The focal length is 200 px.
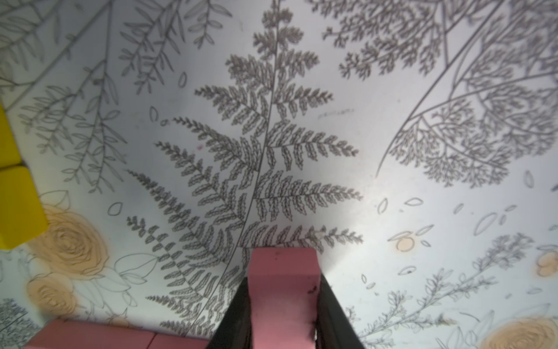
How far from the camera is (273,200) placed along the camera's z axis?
0.083 m

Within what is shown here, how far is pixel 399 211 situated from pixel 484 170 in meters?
0.033

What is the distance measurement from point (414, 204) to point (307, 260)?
0.049 m

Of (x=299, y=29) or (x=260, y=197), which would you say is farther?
(x=260, y=197)

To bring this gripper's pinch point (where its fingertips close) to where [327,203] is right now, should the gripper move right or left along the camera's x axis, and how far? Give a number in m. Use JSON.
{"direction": "right", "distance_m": 0.019}

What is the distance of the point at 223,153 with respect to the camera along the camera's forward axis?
7.7cm

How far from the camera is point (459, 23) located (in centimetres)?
6.0

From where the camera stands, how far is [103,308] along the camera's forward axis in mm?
110

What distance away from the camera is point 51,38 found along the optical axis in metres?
0.066

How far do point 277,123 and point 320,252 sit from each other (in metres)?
0.058

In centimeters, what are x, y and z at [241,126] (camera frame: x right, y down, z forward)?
(-1.5, -1.7, 7.4)

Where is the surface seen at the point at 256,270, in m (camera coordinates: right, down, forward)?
(-0.010, 0.034, 0.077)

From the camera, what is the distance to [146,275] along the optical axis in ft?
0.329

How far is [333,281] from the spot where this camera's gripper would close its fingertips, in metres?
0.025

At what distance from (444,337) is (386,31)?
143mm

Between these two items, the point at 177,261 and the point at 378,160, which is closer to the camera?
the point at 378,160

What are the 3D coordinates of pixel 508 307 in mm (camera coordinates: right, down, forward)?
(113, 61, 97)

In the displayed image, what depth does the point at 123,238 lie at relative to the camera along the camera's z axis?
9.3 cm

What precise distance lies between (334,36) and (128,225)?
0.368 feet

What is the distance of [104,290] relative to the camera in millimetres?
105

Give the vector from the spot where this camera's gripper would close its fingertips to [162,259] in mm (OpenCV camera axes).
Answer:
(-59, -12, 1)

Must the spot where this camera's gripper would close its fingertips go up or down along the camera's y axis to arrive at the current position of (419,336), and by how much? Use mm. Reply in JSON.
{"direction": "down", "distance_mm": 31}

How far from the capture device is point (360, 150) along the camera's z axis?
74mm

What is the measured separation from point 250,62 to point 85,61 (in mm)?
58
